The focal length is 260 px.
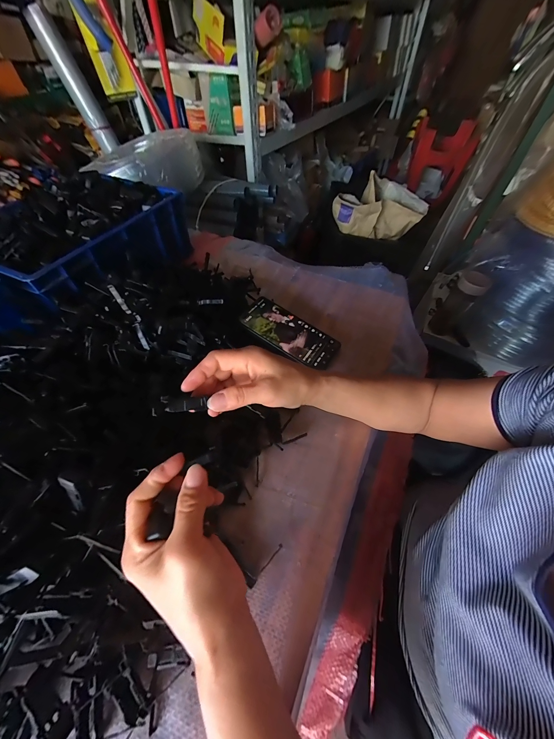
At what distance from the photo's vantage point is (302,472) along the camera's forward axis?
1.050ft

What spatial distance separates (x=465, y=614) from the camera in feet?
0.625

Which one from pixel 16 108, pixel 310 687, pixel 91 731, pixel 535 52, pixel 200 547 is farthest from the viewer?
pixel 16 108

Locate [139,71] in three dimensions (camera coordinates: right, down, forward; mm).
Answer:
(-440, -951, 840)

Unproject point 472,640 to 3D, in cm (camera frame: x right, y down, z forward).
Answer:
(13.4, 18.6, 18.0)

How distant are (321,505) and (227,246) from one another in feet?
1.929

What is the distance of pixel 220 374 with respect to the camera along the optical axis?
0.899 ft

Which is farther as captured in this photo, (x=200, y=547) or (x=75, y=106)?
(x=75, y=106)

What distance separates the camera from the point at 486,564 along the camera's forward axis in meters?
0.197

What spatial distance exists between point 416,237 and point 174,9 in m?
1.160

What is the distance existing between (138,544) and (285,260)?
593mm

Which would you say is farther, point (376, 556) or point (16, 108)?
point (16, 108)

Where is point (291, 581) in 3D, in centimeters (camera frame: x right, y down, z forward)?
(1.4, 20.7, 25.7)

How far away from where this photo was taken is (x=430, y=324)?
0.842 m

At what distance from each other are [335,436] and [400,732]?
29.2 centimetres

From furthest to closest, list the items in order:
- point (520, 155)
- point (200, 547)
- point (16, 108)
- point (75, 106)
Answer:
point (16, 108) → point (75, 106) → point (520, 155) → point (200, 547)

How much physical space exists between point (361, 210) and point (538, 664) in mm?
1142

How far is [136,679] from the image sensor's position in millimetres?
214

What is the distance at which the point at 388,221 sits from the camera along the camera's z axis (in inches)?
41.54

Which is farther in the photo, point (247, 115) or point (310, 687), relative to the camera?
point (247, 115)

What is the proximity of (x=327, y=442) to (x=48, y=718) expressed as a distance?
32.5 centimetres

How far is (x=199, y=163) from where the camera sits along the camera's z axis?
2.596 feet

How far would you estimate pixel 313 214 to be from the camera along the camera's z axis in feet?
4.539
